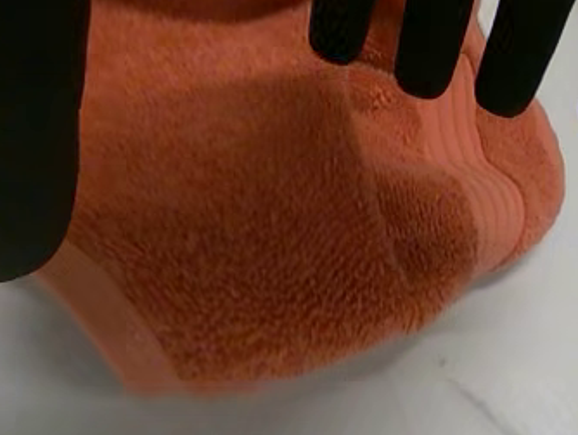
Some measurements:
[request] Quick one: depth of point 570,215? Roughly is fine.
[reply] The camera is 31 centimeters from point 570,215.
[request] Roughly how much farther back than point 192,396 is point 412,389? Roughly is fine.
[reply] Point 412,389 is 4 centimeters farther back.
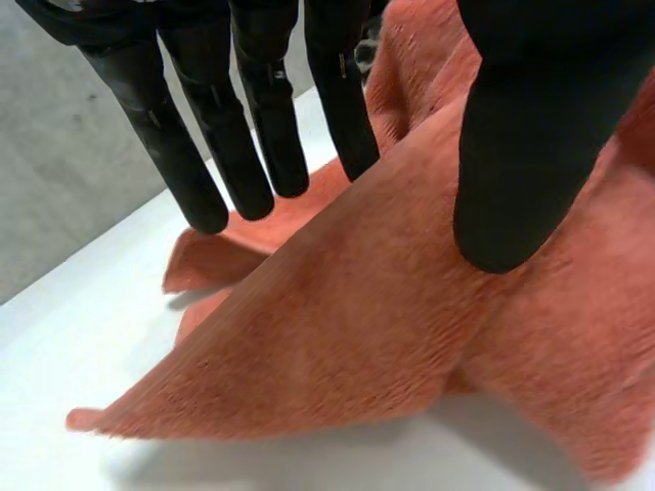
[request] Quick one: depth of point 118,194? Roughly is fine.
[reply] The camera is 62 centimeters from point 118,194.
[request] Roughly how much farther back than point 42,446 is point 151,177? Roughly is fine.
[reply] Point 151,177 is 42 centimeters farther back.
